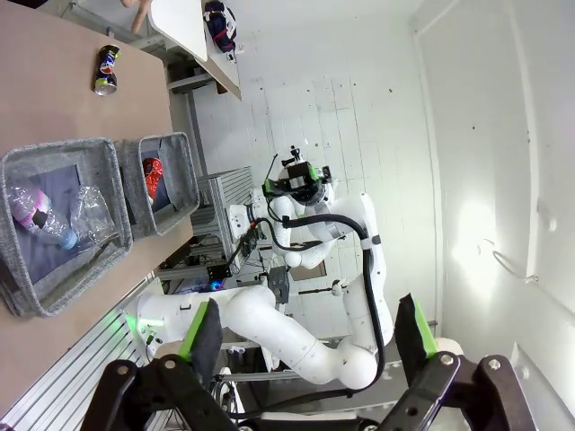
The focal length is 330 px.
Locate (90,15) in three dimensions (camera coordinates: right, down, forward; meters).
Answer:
(-1.385, -1.427, 1.619)

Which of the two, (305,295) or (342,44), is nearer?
(342,44)

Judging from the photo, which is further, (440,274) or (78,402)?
(440,274)

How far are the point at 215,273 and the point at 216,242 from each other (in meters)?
0.812

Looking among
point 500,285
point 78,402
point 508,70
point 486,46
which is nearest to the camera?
point 78,402

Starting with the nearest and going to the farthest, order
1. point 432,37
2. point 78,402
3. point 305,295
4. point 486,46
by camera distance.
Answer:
1. point 78,402
2. point 486,46
3. point 432,37
4. point 305,295

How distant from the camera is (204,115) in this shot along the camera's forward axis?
3582 mm

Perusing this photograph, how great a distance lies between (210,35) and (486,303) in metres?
3.268

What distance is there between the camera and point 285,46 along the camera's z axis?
3332 millimetres

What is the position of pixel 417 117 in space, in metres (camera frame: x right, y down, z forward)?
(1.440, -1.182, 3.378)

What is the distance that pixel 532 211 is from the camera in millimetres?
1748

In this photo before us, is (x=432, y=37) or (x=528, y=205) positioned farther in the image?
(x=432, y=37)

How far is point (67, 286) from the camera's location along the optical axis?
415mm

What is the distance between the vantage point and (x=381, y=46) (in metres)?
3.250

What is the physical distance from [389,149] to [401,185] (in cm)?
43.1

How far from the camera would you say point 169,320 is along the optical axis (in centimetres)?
85.0

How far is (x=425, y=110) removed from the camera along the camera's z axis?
11.022ft

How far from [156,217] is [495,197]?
8.216 feet

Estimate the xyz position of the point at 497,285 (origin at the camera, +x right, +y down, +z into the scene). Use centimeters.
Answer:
(176.5, 55.0, 235.4)

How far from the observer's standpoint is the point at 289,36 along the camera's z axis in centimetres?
330.2

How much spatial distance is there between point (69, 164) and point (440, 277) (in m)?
4.046

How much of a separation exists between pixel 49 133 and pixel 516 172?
2538 millimetres

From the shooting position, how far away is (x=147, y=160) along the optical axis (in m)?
0.757
